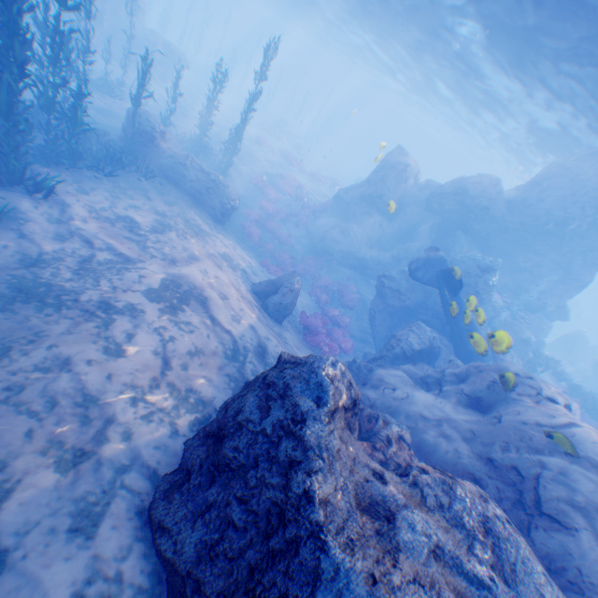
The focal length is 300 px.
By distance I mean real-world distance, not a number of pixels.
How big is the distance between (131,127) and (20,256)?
8966 mm

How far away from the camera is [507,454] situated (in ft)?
21.7

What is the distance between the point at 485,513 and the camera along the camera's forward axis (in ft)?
13.6

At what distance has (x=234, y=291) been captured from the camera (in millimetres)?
9867

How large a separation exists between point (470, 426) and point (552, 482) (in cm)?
190

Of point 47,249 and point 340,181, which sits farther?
point 340,181

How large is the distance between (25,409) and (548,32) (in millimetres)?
19652

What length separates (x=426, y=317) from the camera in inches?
611

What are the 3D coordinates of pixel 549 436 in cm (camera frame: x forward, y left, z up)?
(658, -552, -303)

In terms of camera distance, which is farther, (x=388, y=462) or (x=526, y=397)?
(x=526, y=397)

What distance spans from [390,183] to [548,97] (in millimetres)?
8949

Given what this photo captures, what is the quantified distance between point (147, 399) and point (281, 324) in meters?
7.05

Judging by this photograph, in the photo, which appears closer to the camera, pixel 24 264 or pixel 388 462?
pixel 388 462

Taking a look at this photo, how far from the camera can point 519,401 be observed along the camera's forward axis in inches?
310

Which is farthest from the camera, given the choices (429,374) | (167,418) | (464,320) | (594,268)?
(594,268)

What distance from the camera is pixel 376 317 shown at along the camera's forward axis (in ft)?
55.0

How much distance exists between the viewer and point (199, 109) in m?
27.8

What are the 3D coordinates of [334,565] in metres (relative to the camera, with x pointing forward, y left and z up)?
(2.94, -0.34, -2.63)

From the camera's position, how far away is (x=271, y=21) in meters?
65.4

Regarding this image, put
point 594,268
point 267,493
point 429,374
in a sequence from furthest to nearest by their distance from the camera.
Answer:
point 594,268, point 429,374, point 267,493

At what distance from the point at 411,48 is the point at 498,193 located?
14.2m

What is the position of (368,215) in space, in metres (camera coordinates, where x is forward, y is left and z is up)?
(21.11, -4.91, 5.90)

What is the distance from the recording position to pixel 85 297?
6.83 metres
